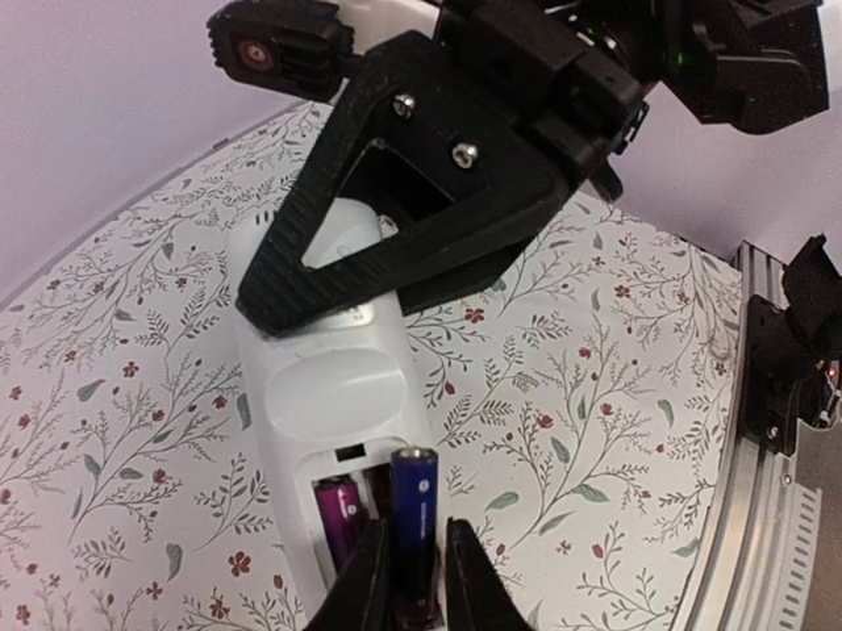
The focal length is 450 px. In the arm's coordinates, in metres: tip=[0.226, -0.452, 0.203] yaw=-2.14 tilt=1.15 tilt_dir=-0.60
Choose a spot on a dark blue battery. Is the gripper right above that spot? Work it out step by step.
Dark blue battery: at (413, 466)
Spot straight below the gripper: (418, 541)
Gap right in the image ≈ -0.002 m
Gap up in the image ≈ 0.013 m
Image right, in the arm's axes = (cos(yaw), sin(yaw)) = (cos(-2.14), sin(-2.14)) = (-0.539, -0.842)
Image up, in the arm's axes = (-sin(yaw), cos(yaw)) = (0.842, -0.539)
Move = gap right × image right + gap up × image up = -0.002 × (-0.539, -0.842) + 0.013 × (0.842, -0.539) = (0.012, -0.005) m
Target = tip + move = (0.226, -0.452) + (0.012, -0.005) = (0.238, -0.457) m
Distance to move = √(0.012² + (-0.005)²) = 0.013 m
Lined up (within 0.02 m)? 0.013 < 0.02, so yes
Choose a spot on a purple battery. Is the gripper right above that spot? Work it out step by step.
Purple battery: at (344, 513)
Spot straight below the gripper: (418, 541)
Gap right in the image ≈ -0.017 m
Gap up in the image ≈ 0.006 m
Image right, in the arm's axes = (cos(yaw), sin(yaw)) = (cos(-2.14), sin(-2.14)) = (-0.539, -0.842)
Image up, in the arm's axes = (-sin(yaw), cos(yaw)) = (0.842, -0.539)
Move = gap right × image right + gap up × image up = -0.017 × (-0.539, -0.842) + 0.006 × (0.842, -0.539) = (0.014, 0.011) m
Target = tip + move = (0.226, -0.452) + (0.014, 0.011) = (0.240, -0.441) m
Distance to move = √(0.014² + 0.011²) = 0.018 m
Lined up (within 0.02 m)? 0.018 < 0.02, so yes
